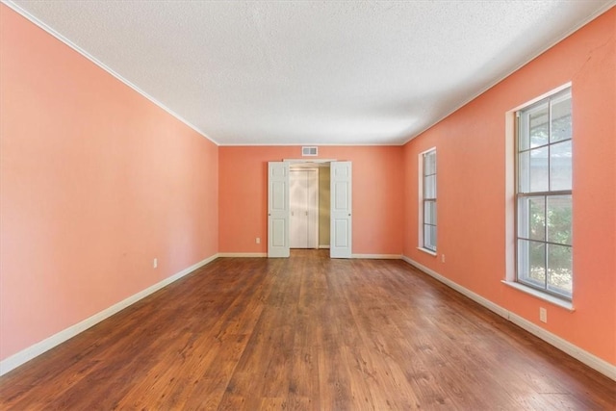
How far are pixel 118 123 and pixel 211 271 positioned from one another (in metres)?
2.73

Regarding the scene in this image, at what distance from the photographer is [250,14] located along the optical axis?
1979mm

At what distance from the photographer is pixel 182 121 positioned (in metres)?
4.43

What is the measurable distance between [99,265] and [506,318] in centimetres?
400

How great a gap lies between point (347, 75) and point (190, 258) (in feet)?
12.4

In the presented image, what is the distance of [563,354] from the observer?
2.11 meters

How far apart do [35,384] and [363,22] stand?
3.27m

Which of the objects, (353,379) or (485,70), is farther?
(485,70)

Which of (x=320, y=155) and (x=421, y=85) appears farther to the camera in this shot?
(x=320, y=155)

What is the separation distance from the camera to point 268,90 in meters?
3.26

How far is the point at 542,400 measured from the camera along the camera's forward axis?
5.33 ft

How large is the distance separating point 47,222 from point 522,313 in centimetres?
410

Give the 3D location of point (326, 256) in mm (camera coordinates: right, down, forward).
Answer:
(425, 1155, 6320)

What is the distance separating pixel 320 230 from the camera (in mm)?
7504

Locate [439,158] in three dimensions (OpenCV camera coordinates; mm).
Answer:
(2057, -739, 4371)

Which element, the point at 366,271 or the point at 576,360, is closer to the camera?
the point at 576,360

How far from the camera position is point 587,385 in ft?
5.74

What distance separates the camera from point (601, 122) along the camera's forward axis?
74.7 inches

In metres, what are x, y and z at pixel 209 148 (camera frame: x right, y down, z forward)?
(-1.99, -1.15, 5.64)

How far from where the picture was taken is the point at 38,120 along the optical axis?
207 centimetres

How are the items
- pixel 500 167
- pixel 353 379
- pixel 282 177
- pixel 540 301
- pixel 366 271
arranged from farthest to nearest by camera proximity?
pixel 282 177 > pixel 366 271 > pixel 500 167 > pixel 540 301 > pixel 353 379

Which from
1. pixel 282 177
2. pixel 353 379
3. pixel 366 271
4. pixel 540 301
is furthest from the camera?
pixel 282 177

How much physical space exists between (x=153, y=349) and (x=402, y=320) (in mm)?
2234
